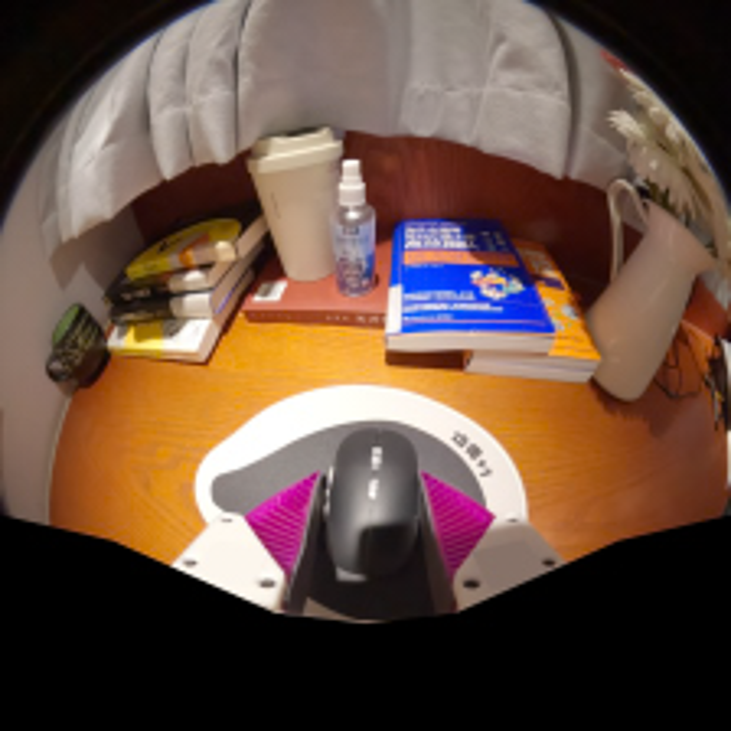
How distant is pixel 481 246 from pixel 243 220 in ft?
0.91

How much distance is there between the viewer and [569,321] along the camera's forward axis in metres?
0.24

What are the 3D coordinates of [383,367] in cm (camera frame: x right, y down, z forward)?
(1.6, 0.2, 26.4)

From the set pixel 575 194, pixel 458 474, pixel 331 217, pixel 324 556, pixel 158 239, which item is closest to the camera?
pixel 324 556

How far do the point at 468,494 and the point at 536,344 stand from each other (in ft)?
0.45

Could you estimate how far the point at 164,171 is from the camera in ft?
0.45

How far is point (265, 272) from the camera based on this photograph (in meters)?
0.33

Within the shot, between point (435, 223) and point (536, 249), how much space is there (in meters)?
0.15

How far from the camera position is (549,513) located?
171 mm

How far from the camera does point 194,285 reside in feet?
0.83

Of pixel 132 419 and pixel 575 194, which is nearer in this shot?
pixel 132 419

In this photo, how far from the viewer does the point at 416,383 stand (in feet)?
0.83

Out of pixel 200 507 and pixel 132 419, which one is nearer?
pixel 200 507

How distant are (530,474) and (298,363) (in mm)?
233

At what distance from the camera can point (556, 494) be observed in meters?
0.18

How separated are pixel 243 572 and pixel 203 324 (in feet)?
0.88

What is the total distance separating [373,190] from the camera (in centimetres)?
32.0

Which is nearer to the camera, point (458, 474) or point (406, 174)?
point (458, 474)

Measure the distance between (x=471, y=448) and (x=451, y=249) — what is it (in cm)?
21.1

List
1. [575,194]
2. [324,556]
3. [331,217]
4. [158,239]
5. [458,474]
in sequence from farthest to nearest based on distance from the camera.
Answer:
[158,239]
[575,194]
[331,217]
[458,474]
[324,556]

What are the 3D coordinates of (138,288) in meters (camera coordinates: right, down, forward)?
(-0.290, -0.097, 0.265)

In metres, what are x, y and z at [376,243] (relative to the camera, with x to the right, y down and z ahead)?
(0.014, -0.160, 0.353)

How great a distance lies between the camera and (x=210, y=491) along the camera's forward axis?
0.632ft
